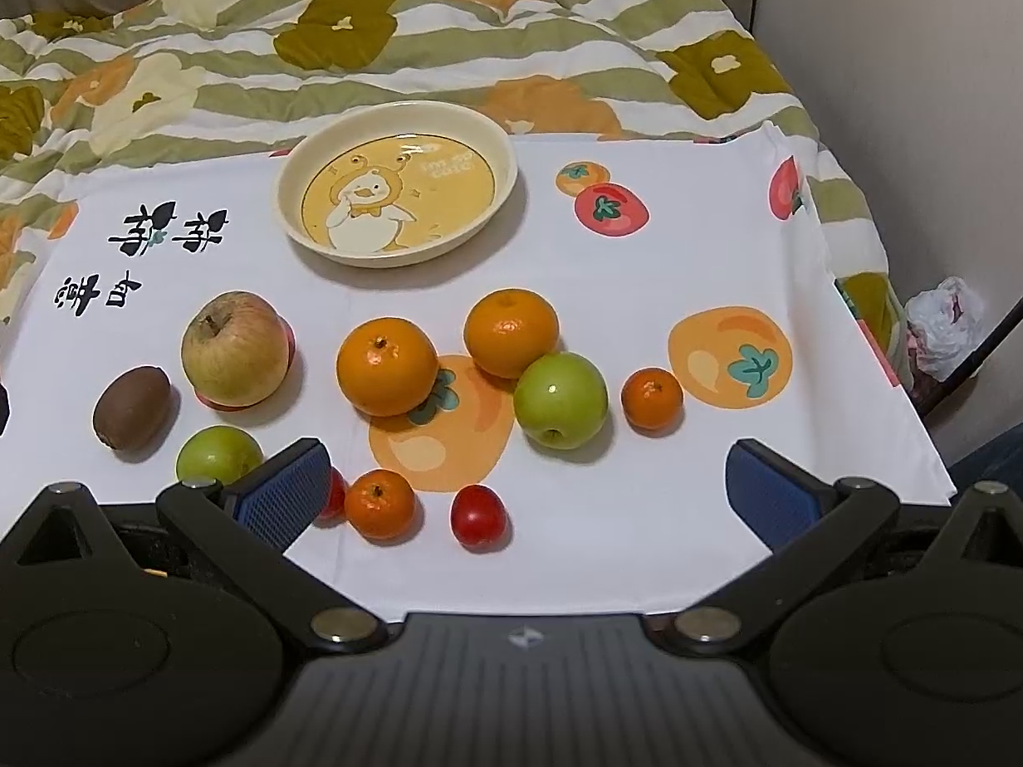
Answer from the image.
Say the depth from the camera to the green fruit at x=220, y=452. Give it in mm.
It's 310 mm away.
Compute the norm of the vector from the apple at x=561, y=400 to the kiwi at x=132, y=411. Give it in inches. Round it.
Just about 11 in.
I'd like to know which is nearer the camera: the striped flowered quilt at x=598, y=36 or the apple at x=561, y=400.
The apple is nearer.
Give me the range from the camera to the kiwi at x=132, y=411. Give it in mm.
It's about 341 mm away.
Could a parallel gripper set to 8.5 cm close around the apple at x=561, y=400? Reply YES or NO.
YES
